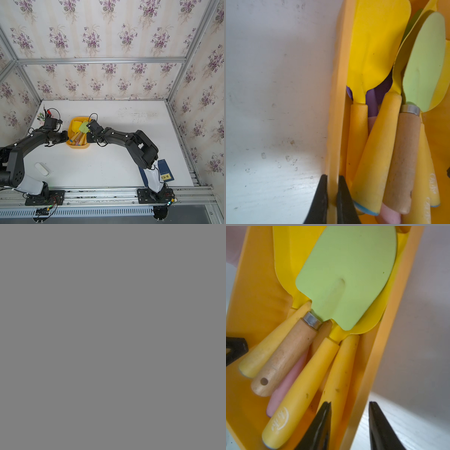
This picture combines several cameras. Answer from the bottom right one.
How far is the storage box at <254, 303> laterally from where the fingertips are?
Left by 4.4 inches.
Estimate the distance from the camera to the storage box at <254, 303>.
5.9 inches.
In the eye-in-hand camera, how far vertically is the storage box at <254, 303> from the gripper's approach line?
Up by 2.2 inches.
